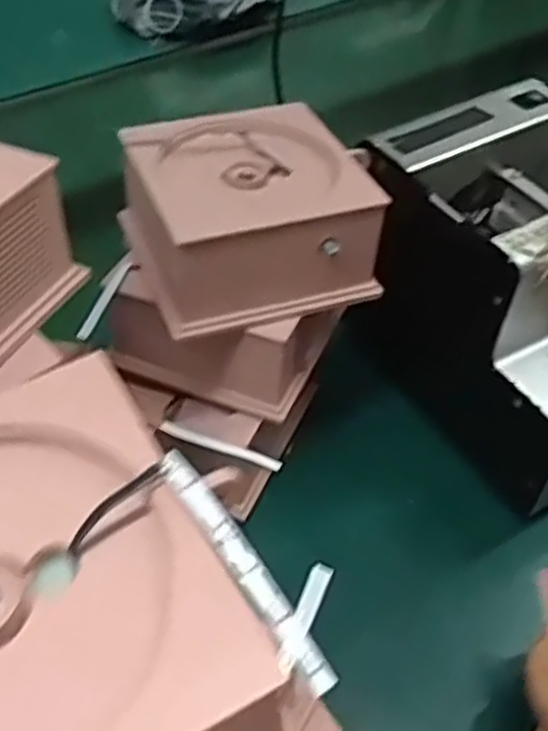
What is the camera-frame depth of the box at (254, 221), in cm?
40.2
